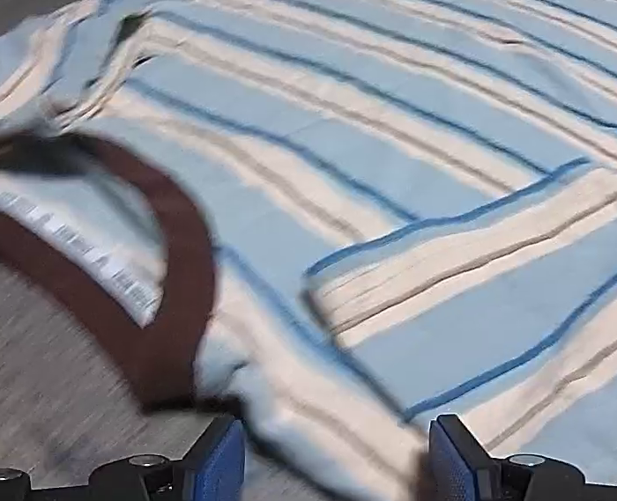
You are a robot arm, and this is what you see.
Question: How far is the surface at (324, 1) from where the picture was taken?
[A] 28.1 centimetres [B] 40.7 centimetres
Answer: B

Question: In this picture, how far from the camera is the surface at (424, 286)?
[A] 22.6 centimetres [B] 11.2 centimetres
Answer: A

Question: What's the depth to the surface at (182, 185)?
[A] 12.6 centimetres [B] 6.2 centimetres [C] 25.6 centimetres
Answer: C

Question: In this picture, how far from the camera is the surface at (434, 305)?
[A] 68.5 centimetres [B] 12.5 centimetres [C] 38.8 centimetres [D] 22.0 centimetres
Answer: D

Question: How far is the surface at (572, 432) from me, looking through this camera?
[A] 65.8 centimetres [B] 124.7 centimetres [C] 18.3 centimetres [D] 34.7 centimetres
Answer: C

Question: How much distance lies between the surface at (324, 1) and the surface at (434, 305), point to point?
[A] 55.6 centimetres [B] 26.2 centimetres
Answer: B

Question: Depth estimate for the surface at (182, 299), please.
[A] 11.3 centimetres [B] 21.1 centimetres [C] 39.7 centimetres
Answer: B

